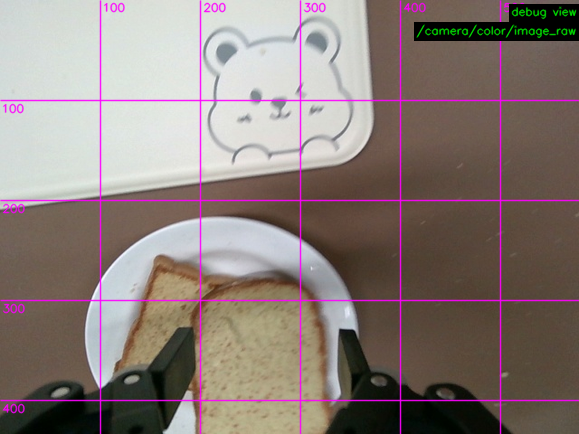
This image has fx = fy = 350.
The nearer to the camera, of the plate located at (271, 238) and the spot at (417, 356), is the plate located at (271, 238).
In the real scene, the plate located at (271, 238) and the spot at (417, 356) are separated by 20 centimeters, point to point.
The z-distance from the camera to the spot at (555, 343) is 35 centimeters.
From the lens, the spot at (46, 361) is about 32 centimeters away.
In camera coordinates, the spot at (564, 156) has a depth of 30 centimeters.
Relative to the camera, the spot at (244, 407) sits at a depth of 28 centimeters.
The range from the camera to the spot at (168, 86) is 27 centimeters.
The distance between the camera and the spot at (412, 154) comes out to 30 centimeters.
